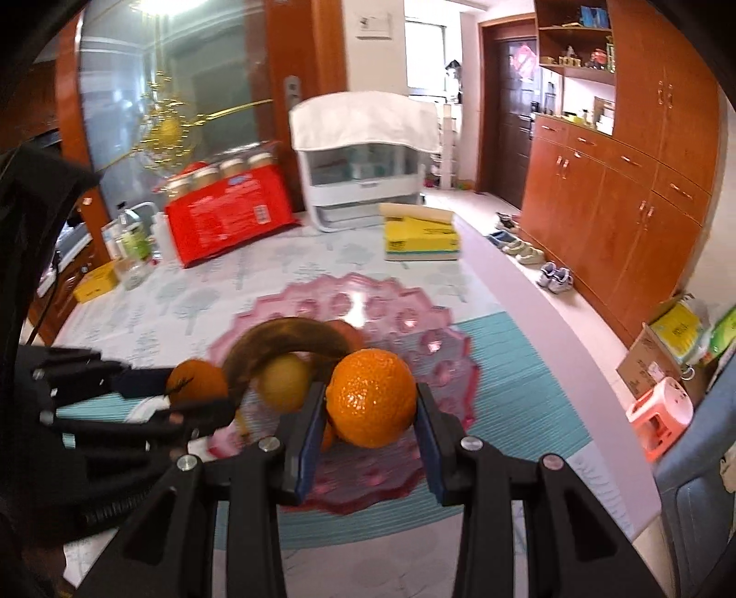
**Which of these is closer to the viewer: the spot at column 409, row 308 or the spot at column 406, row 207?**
the spot at column 409, row 308

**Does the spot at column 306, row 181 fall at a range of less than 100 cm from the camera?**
yes

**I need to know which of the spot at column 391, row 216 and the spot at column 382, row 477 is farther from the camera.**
the spot at column 391, row 216

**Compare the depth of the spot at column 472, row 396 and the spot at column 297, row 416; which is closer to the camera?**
the spot at column 297, row 416

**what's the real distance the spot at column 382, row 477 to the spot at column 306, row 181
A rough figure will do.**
about 52 cm

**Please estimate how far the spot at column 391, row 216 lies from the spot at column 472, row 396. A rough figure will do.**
about 37 cm

